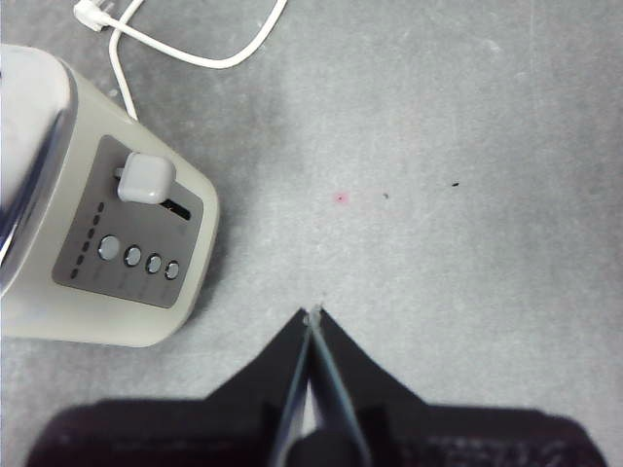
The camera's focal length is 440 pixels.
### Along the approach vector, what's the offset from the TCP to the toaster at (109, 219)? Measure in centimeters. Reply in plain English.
In the gripper's forward direction, the gap from the tips to the toaster at (109, 219) measures 11.4 centimeters.

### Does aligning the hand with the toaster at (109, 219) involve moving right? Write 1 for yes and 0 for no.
0

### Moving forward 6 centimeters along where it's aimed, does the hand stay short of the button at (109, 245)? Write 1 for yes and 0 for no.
1

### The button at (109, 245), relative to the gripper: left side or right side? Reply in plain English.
With the gripper as reference, the button at (109, 245) sits to the left.

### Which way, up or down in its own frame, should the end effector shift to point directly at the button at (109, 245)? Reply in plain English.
For pointing at the button at (109, 245), the required vertical shift in the gripper's own frame is down.

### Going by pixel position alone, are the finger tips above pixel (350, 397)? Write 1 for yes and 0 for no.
1.

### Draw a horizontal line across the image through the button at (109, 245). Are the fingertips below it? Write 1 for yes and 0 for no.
1.

